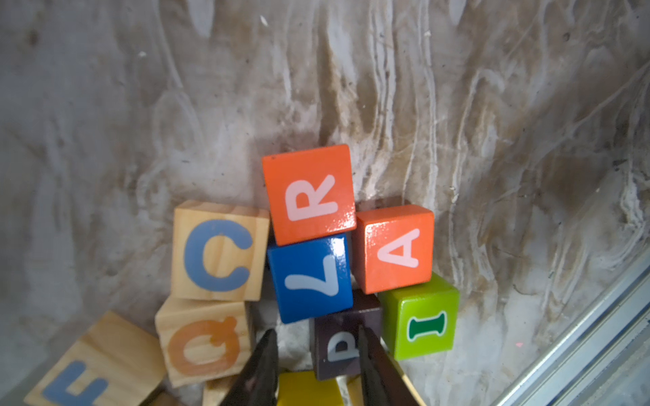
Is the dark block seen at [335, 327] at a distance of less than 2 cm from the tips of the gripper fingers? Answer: yes
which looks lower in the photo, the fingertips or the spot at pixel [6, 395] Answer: the spot at pixel [6, 395]
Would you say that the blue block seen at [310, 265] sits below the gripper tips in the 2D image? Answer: no
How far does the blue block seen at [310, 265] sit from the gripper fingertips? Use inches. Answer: around 1.3 in
